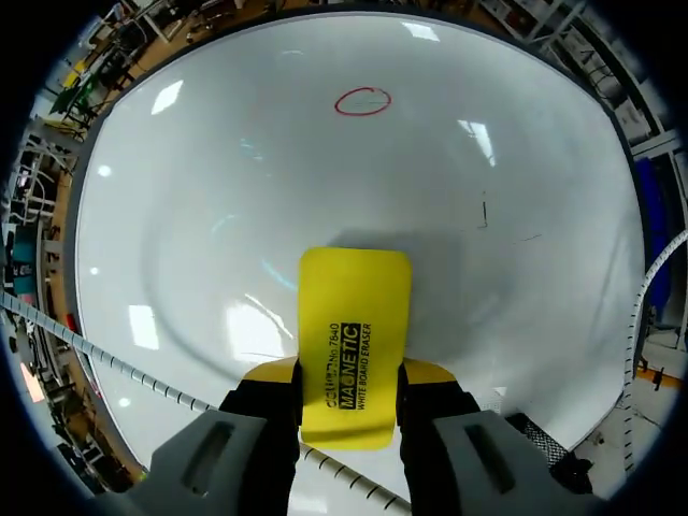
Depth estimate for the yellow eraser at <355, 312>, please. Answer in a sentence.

The estimated depth of the yellow eraser at <355, 312> from the camera is 8.8 cm.

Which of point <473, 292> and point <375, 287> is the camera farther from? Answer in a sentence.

Out of point <473, 292> and point <375, 287>, the one further from the camera is point <473, 292>.

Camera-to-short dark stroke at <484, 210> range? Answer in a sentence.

The camera sees the short dark stroke at <484, 210> at a depth of 12.2 cm.

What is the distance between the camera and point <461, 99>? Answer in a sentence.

Along the camera's viewing axis, point <461, 99> is 12.3 cm out.

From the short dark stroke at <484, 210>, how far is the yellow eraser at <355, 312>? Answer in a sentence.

The distance from the short dark stroke at <484, 210> to the yellow eraser at <355, 312> is 10.3 cm.

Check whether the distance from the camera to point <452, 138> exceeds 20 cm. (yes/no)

No.

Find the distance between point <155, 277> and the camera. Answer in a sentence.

Seen from the camera, point <155, 277> lies at a depth of 12.3 cm.

